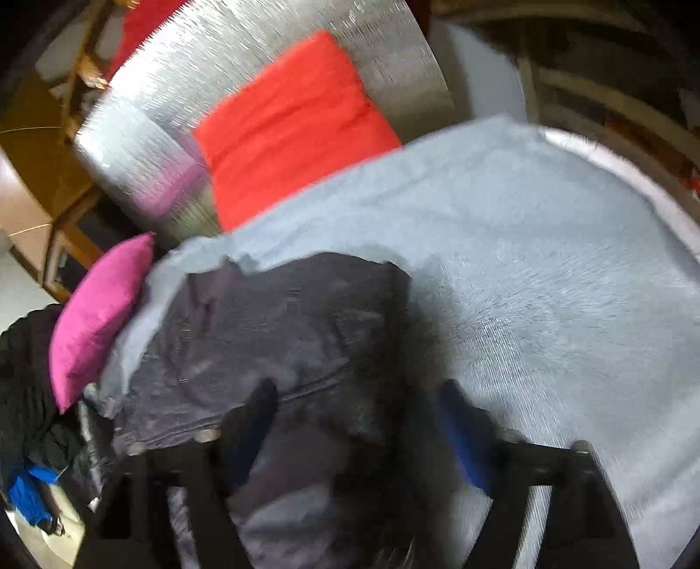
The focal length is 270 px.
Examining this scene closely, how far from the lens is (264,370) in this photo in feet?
0.59

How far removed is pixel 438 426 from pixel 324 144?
1.539 feet

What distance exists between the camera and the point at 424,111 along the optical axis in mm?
510

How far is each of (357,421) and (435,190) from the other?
0.24 m

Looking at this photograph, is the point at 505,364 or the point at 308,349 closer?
the point at 505,364

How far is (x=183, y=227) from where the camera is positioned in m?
0.73

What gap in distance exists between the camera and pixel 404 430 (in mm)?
142

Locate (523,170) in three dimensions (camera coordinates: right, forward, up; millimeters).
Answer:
(184, 222, 147)

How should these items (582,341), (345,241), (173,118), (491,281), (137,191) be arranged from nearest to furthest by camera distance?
(582,341), (491,281), (345,241), (173,118), (137,191)

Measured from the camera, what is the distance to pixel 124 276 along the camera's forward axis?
0.37m

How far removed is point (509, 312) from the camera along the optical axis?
0.15m

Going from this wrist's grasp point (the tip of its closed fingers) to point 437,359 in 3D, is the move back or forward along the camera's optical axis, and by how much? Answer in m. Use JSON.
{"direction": "forward", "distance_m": 0.026}

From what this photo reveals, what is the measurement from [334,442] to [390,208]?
0.24 meters

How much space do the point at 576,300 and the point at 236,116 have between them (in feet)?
2.15

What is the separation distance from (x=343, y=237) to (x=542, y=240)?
20.0 centimetres

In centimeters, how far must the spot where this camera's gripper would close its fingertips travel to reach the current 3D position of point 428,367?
5.1

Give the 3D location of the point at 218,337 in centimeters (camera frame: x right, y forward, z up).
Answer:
(-14.0, 25.4, -3.3)

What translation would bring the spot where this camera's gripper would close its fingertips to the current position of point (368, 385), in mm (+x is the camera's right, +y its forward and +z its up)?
(6, 1, -3)

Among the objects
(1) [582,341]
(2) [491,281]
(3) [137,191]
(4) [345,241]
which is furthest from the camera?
(3) [137,191]

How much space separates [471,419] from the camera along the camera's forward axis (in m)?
0.08

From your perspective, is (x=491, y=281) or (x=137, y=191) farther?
(x=137, y=191)

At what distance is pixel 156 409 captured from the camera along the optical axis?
0.26 metres

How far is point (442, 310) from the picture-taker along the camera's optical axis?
171 mm

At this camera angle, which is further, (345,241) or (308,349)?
(345,241)

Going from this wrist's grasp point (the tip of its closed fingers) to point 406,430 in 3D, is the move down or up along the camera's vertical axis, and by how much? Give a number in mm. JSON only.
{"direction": "down", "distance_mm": 35}

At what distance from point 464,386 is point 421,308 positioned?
0.202ft

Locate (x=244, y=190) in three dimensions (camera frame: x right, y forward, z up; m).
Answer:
(-0.218, 0.473, 0.233)
